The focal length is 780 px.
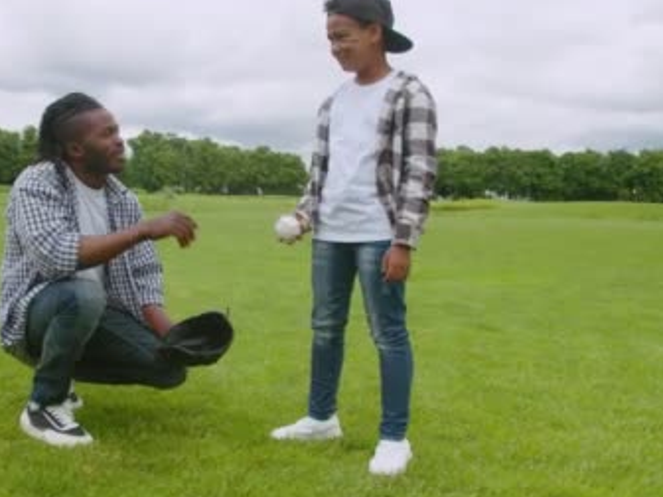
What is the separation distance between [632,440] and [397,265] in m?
2.30

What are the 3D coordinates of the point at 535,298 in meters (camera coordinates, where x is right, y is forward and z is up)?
(3.26, 13.24, -0.80)

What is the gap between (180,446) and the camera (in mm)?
4571

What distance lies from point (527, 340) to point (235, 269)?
818 cm

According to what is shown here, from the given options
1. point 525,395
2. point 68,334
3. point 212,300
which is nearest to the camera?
point 68,334

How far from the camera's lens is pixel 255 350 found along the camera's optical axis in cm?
779

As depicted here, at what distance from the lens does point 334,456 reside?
15.3 ft

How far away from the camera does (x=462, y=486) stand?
436cm

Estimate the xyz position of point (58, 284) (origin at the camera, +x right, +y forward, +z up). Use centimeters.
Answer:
(-155, 431, -21)

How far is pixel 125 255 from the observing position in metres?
4.87

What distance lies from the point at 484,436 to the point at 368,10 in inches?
110

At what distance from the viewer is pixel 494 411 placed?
19.6ft

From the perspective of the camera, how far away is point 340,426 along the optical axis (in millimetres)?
5302

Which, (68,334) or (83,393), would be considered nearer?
(68,334)

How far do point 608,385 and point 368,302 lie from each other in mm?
3420

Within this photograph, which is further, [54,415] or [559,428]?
[559,428]

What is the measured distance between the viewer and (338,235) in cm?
461

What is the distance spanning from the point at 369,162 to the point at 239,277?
10.5 metres

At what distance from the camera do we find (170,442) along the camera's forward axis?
4.62 m

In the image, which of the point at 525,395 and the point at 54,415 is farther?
the point at 525,395

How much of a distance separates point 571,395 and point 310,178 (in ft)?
10.1

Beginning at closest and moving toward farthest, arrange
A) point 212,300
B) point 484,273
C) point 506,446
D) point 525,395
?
point 506,446, point 525,395, point 212,300, point 484,273

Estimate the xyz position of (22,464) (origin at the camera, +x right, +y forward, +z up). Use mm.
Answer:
(-1642, 4050, -1155)
